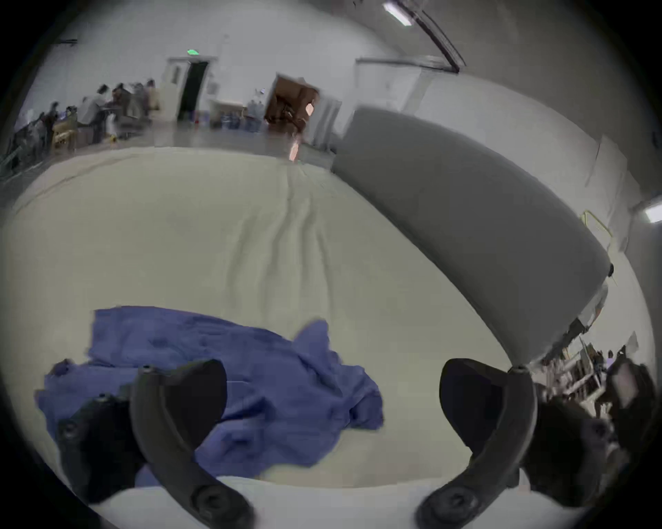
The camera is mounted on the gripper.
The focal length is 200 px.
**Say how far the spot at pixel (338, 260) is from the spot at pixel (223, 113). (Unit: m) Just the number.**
6.244

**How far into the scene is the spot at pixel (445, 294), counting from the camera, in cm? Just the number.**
56.7

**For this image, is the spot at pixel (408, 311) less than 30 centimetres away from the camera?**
No.

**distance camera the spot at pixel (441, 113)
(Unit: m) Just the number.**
4.909

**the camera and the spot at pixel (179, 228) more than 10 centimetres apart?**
Yes.

